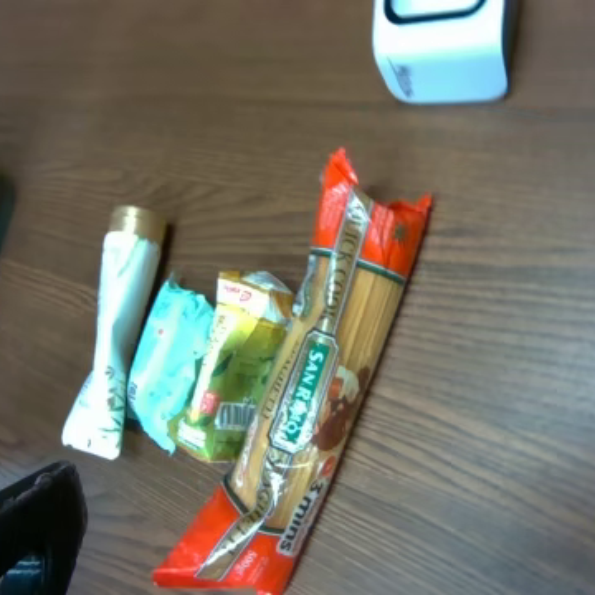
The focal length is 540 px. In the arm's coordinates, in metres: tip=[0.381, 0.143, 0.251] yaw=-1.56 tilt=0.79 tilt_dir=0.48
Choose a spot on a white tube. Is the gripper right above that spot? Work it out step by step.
White tube: at (131, 242)
Where the gripper would land: (521, 453)
Gap right in the image ≈ -0.301 m
Gap up in the image ≈ 0.169 m
Image right, in the arm's axes = (cos(yaw), sin(yaw)) = (cos(-1.56), sin(-1.56)) = (0.011, -1.000)
Image up, in the arm's axes = (-sin(yaw), cos(yaw)) = (1.000, 0.011)
Move = gap right · image right + gap up · image up = -0.301 · (0.011, -1.000) + 0.169 · (1.000, 0.011) = (0.166, 0.303) m
New position = tip + move = (0.381, 0.143) + (0.166, 0.303) = (0.547, 0.446) m
Distance to move = √(0.166² + 0.303²) = 0.345 m
Lined up (within 0.02 m)? 0.345 ≥ 0.02, so no
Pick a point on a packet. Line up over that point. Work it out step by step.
Packet: at (252, 314)
Where the gripper would land: (521, 453)
Gap right in the image ≈ -0.167 m
Gap up in the image ≈ 0.092 m
Image right, in the arm's axes = (cos(yaw), sin(yaw)) = (cos(-1.56), sin(-1.56)) = (0.011, -1.000)
Image up, in the arm's axes = (-sin(yaw), cos(yaw)) = (1.000, 0.011)
Move = gap right · image right + gap up · image up = -0.167 · (0.011, -1.000) + 0.092 · (1.000, 0.011) = (0.090, 0.168) m
New position = tip + move = (0.381, 0.143) + (0.090, 0.168) = (0.471, 0.311) m
Distance to move = √(0.090² + 0.168²) = 0.191 m
Lined up already (within 0.02 m)? 0.191 ≥ 0.02, so no
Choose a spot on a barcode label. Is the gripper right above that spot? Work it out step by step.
Barcode label: at (233, 412)
Where the gripper would land: (521, 453)
Gap right in the image ≈ -0.192 m
Gap up in the image ≈ 0.026 m
Image right, in the arm's axes = (cos(yaw), sin(yaw)) = (cos(-1.56), sin(-1.56)) = (0.011, -1.000)
Image up, in the arm's axes = (-sin(yaw), cos(yaw)) = (1.000, 0.011)
Move = gap right · image right + gap up · image up = -0.192 · (0.011, -1.000) + 0.026 · (1.000, 0.011) = (0.024, 0.192) m
New position = tip + move = (0.381, 0.143) + (0.024, 0.192) = (0.405, 0.335) m
Distance to move = √(0.024² + 0.192²) = 0.193 m
Lined up (within 0.02 m)? 0.193 ≥ 0.02, so no
